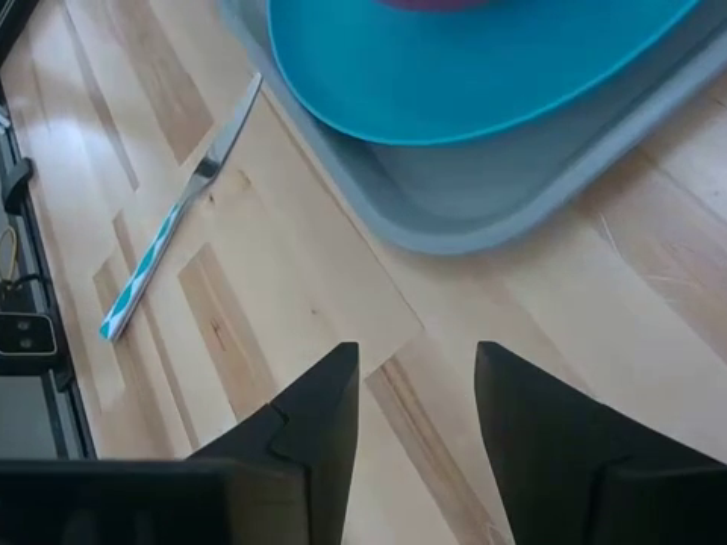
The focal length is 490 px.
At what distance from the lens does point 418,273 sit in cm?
25.3

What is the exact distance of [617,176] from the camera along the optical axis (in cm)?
20.9

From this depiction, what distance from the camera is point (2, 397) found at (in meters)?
2.26

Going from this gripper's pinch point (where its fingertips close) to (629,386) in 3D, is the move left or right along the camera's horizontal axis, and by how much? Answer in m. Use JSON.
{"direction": "right", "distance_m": 0.095}

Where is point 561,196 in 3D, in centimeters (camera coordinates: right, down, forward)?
(8.1, -3.1, 20.0)

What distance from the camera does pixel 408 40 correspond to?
27.5cm

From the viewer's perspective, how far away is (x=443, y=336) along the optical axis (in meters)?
0.24

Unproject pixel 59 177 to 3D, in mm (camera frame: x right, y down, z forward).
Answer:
(-304, -95, 491)

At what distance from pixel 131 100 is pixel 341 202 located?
272mm

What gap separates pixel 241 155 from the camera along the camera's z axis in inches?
13.56

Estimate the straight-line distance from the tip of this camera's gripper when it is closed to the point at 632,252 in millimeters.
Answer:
139

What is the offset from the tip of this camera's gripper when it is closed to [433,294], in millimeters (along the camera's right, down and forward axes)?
(24, -8, 138)

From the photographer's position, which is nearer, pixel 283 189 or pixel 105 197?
pixel 283 189

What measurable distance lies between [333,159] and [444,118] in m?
0.06

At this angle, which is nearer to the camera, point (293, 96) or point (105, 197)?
point (293, 96)

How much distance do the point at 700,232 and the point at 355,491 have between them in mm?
197

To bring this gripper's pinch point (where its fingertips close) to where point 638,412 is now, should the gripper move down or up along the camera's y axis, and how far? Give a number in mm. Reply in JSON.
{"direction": "down", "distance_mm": 36}

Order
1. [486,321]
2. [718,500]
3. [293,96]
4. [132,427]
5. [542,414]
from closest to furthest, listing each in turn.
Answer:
1. [718,500]
2. [542,414]
3. [486,321]
4. [293,96]
5. [132,427]

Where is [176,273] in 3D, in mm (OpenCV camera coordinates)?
(-137, 1, 361)

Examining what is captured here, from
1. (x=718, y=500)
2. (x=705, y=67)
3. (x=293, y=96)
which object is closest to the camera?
(x=718, y=500)

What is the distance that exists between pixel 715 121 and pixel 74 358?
1.531 feet

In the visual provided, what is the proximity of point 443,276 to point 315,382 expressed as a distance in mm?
171

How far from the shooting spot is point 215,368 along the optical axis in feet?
1.06

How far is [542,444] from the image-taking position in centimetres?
7.2

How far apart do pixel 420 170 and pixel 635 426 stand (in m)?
0.21

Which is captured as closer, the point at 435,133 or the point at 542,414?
the point at 542,414

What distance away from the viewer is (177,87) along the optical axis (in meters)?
0.40
